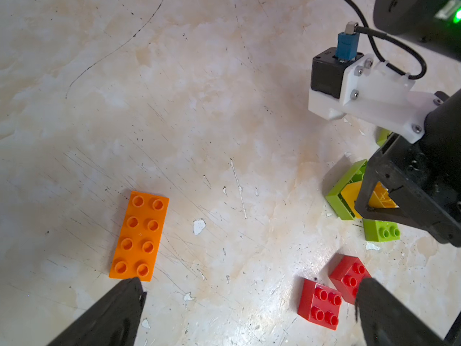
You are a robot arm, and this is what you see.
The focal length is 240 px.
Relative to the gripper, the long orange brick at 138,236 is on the left.
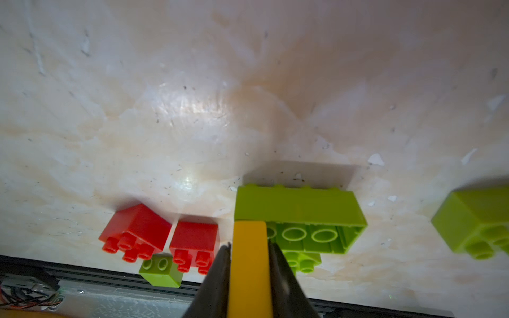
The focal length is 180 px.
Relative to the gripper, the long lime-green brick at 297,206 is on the right.
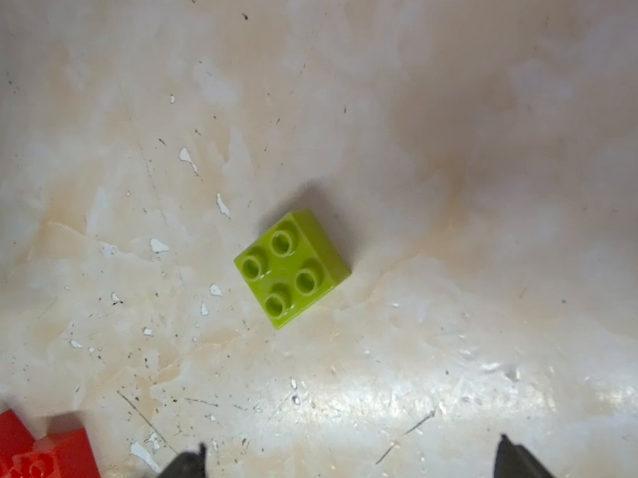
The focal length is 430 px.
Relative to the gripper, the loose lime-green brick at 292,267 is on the left.
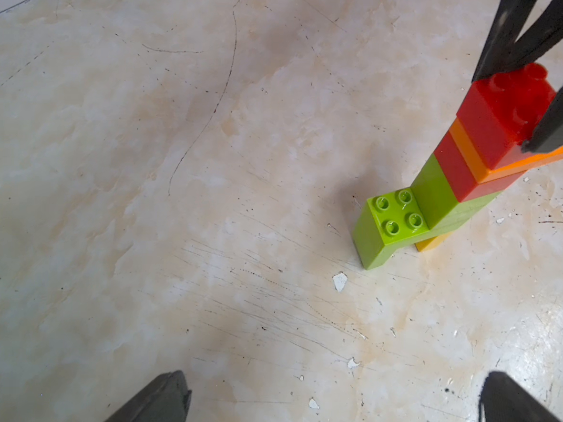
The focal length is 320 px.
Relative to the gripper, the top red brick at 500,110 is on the right.
